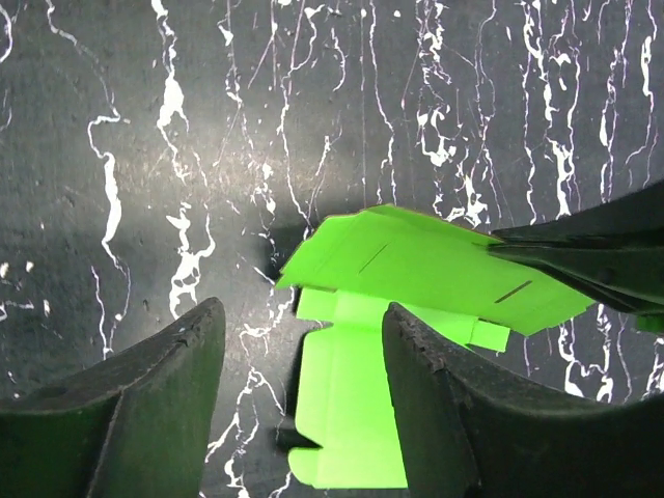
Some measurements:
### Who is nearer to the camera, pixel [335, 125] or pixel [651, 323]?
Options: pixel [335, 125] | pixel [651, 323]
pixel [651, 323]

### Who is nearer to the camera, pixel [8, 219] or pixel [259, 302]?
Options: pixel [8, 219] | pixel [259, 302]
pixel [8, 219]

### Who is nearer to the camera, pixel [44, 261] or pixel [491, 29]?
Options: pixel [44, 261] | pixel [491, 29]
pixel [44, 261]

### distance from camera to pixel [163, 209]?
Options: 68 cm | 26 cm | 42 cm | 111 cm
26 cm

